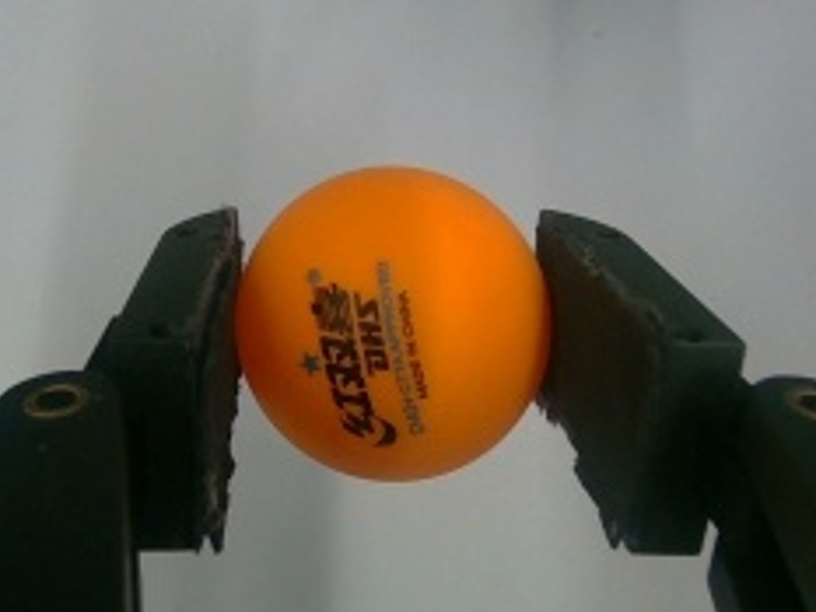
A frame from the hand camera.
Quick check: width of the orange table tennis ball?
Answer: 3.4 centimetres.
